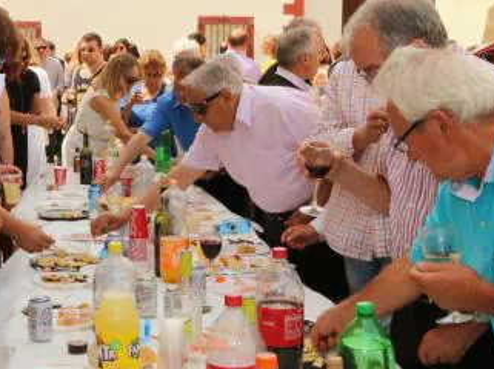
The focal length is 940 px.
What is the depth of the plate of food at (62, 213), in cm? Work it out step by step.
Opposite edges: (36, 212), (88, 212)
Physical size ≈ 29.9 cm
Apparent size = 88 − 36 = 52 px
Depth = focal length × physical size ÷ apparent size = 940 × 29.9 ÷ 52 = 540.5 cm
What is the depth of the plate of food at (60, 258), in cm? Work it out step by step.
Opposite edges: (30, 260), (98, 258)
Physical size ≈ 29.6 cm
Apparent size = √((98 − 30)² + (260 − 258)²) = 68 px
Depth = focal length × physical size ÷ apparent size = 940 × 29.6 ÷ 68 = 409.2 cm
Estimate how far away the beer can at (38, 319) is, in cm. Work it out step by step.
Opposite edges: (39, 295), (40, 342)
Physical size ≈ 15.5 cm
Apparent size = √((40 − 39)² + (342 − 295)²) = 47 px
Depth = focal length × physical size ÷ apparent size = 940 × 15.5 ÷ 47 = 310.0 cm
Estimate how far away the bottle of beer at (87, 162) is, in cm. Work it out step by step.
Opposite edges: (85, 134), (87, 184)
Physical size ≈ 36.5 cm
Apparent size = √((87 − 85)² + (184 − 134)²) = 50 px
Depth = focal length × physical size ÷ apparent size = 940 × 36.5 ÷ 50 = 686.2 cm
